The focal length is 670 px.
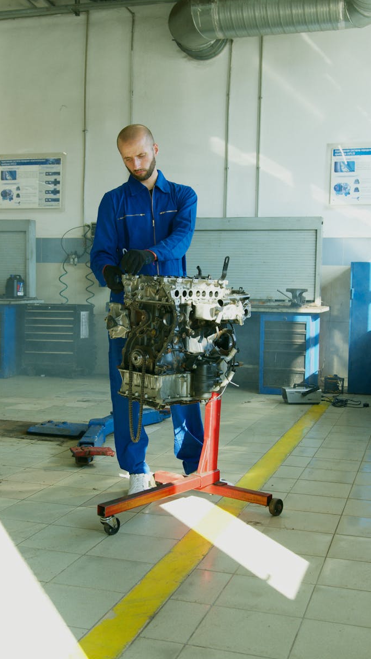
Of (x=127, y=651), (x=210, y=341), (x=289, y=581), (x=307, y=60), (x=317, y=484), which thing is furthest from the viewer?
(x=307, y=60)

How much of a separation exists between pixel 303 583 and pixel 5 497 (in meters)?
1.44

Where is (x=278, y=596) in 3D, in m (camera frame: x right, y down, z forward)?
(0.28, 0.81, 2.02)

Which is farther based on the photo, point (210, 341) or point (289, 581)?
point (210, 341)

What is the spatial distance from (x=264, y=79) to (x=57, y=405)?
12.2 feet

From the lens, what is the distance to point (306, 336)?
19.1 ft

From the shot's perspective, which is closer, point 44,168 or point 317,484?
point 317,484

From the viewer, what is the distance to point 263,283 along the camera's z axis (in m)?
6.46

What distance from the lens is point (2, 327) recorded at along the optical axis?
6.83 meters

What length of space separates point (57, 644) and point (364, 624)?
840 millimetres

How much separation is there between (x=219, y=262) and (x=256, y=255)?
1.21ft

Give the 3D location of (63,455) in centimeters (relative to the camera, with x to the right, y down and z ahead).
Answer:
(-68, 70, 372)

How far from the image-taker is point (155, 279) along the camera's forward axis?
7.82 ft

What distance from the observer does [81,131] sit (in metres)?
7.13

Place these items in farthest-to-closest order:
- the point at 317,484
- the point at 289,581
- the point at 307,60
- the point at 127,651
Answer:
the point at 307,60, the point at 317,484, the point at 289,581, the point at 127,651

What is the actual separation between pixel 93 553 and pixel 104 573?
6.6 inches

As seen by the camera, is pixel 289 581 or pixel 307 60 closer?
pixel 289 581

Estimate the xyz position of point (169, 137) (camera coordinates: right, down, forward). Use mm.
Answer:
(-158, -1953, 6842)

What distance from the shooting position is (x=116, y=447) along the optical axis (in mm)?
2870

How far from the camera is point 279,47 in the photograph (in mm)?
6446

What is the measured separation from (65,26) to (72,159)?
1393 millimetres

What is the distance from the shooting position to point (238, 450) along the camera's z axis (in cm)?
388

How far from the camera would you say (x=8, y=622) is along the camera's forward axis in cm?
186
